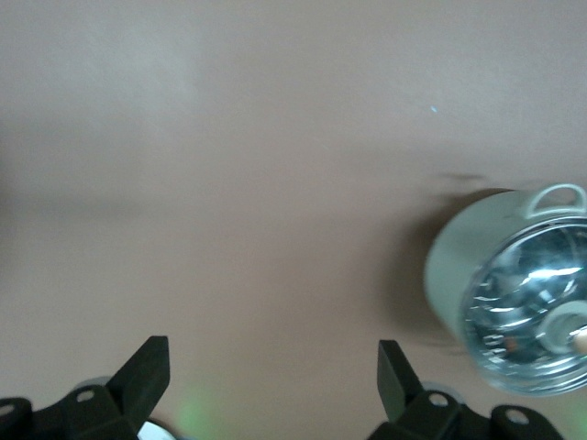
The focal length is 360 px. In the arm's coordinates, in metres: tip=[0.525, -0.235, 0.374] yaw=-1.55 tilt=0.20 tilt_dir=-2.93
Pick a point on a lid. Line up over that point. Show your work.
Lid: pixel (525, 304)
Where the gripper would land: (279, 194)
Error right in the picture ≈ 0.323 m
Error up in the picture ≈ -0.135 m
Picture right, in the arm's axes = (cos(yaw), sin(yaw)) = (cos(-1.55), sin(-1.55)) = (0.021, -1.000)
Picture up, in the arm's axes = (-sin(yaw), cos(yaw)) = (1.000, 0.021)
Move = error right * picture right + error up * picture up = 0.323 * (0.021, -1.000) + (-0.135) * (1.000, 0.021) = (-0.128, -0.326) m
New position = tip + move = (0.525, -0.235) + (-0.128, -0.326) = (0.397, -0.561) m
Distance to move = sqrt((-0.128)^2 + (-0.326)^2) = 0.350 m
Lined up already (within 0.02 m)? 0.350 >= 0.02, so no
